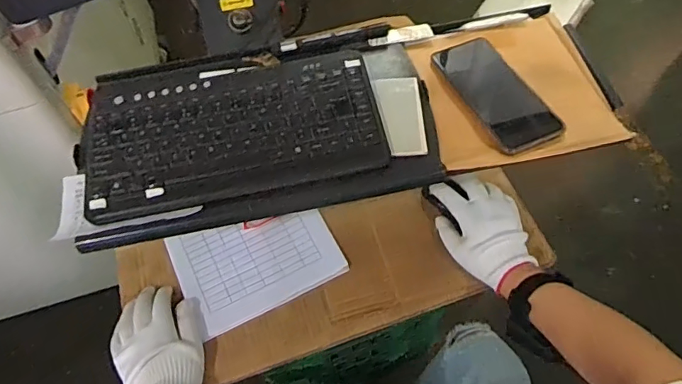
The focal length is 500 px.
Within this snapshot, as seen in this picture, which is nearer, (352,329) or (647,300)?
(352,329)

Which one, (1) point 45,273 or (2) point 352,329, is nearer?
(2) point 352,329

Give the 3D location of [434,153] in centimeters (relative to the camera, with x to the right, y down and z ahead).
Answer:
(10.0, -4.1, 53.1)

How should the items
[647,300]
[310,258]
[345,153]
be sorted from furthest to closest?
[647,300]
[310,258]
[345,153]

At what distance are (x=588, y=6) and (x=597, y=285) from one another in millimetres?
792

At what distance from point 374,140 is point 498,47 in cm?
21.6

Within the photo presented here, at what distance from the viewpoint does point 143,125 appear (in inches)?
21.59

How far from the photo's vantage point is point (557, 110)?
55.5 centimetres

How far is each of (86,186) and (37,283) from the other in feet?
3.306

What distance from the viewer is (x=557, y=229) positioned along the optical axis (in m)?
1.419

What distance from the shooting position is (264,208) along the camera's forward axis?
0.510 metres

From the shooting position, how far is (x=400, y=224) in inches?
27.14

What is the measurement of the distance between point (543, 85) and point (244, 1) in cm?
38.4

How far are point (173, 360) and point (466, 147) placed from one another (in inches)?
16.49

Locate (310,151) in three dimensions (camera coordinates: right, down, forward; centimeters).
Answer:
(-3.3, -4.2, 52.9)

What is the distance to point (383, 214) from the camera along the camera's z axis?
0.697 m

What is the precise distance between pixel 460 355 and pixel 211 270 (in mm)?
404

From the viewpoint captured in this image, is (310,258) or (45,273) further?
(45,273)

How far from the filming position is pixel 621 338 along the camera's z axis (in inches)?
18.00

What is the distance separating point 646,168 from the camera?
54.08 inches

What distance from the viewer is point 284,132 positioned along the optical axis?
539 millimetres

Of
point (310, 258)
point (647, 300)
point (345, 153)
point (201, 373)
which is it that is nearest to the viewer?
point (345, 153)

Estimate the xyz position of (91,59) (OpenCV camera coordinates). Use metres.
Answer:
(-0.498, -0.265, 0.996)
